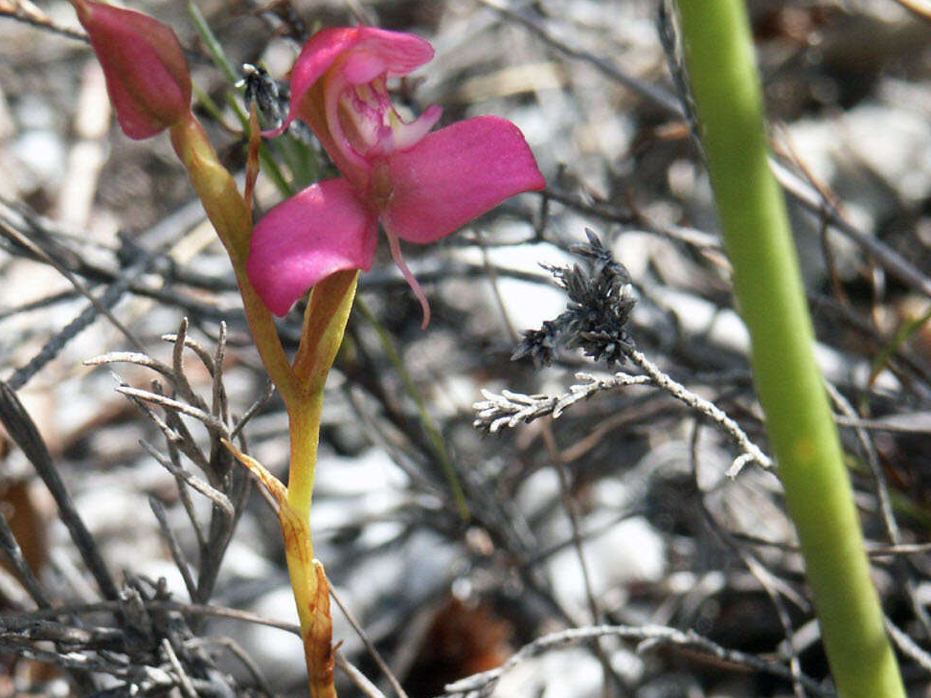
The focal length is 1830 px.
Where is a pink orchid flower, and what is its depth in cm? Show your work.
Position in the image: (376, 167)
Edges: (261, 295), (438, 105)
Size in the image = sqrt((438 - 261)^2 + (295 - 105)^2) = 260 px
Physical size: about 2.3 cm
Distance from the camera = focal length * physical size / size in the image = 1830 * 2.3 / 260 = 16.2 cm
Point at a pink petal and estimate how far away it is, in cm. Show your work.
Position in the image: (458, 177)
Edges: (387, 213), (525, 142)
Size in the image = sqrt((525 - 387)^2 + (213 - 142)^2) = 155 px
Physical size: about 1.4 cm
Distance from the camera = focal length * physical size / size in the image = 1830 * 1.4 / 155 = 16.5 cm
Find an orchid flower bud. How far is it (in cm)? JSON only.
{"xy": [138, 67], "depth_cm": 16.5}
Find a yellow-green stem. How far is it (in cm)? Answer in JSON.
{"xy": [300, 575], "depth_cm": 17.5}
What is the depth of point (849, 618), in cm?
15.4
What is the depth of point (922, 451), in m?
0.262
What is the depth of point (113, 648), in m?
0.204
